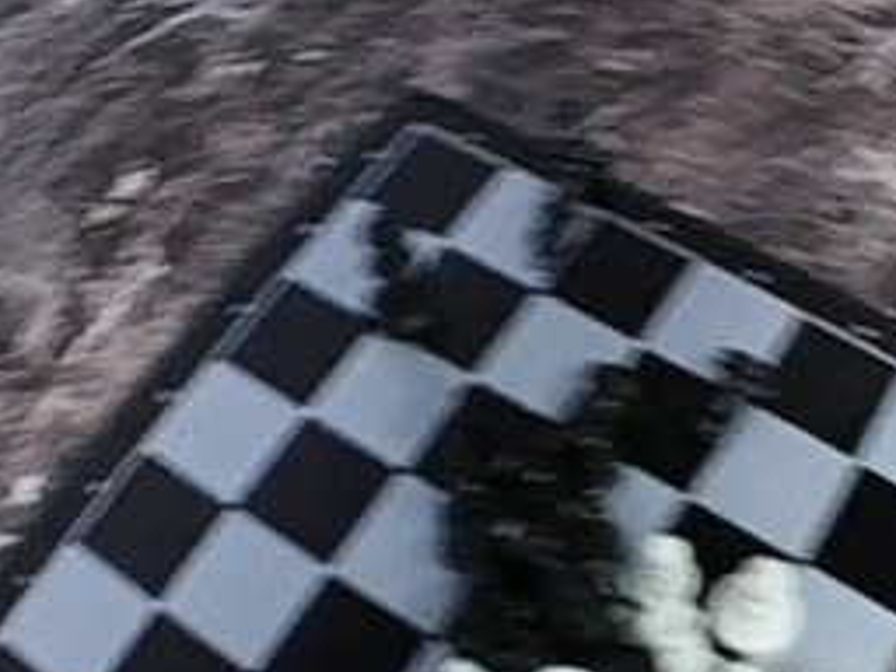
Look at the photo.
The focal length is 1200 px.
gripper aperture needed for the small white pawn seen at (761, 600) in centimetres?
around 2.2 cm
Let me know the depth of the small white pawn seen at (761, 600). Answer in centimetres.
around 27.7 cm
